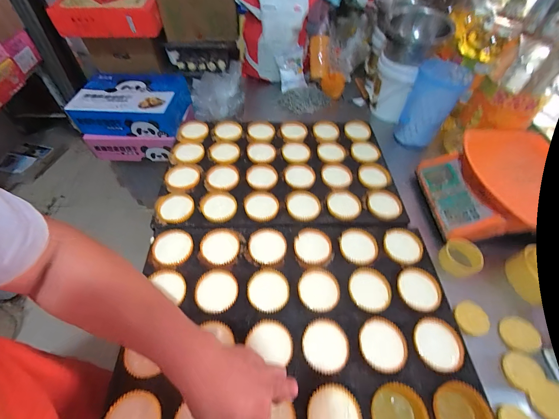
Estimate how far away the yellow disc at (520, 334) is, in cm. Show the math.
Edges: (499, 335), (540, 335)
Physical size ≈ 7.5 cm
Size in the image = 540 − 499 = 41 px
Focal length ≈ 270 px
Depth = focal length × physical size / size in the image = 270 × 7.5 / 41 = 49.4 cm
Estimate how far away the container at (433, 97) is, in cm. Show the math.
Edges: (450, 61), (415, 147)
Physical size ≈ 27.6 cm
Size in the image = √((450 − 415)² + (147 − 61)²) = 93 px
Depth = focal length × physical size / size in the image = 270 × 27.6 / 93 = 80.1 cm
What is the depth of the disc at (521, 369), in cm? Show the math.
Edges: (506, 352), (529, 388)
Physical size ≈ 7.2 cm
Size in the image = √((529 − 506)² + (388 − 352)²) = 43 px
Depth = focal length × physical size / size in the image = 270 × 7.2 / 43 = 45.2 cm
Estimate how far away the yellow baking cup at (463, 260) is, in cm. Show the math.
Edges: (438, 258), (483, 258)
Physical size ≈ 9.7 cm
Size in the image = 483 − 438 = 45 px
Depth = focal length × physical size / size in the image = 270 × 9.7 / 45 = 58.2 cm
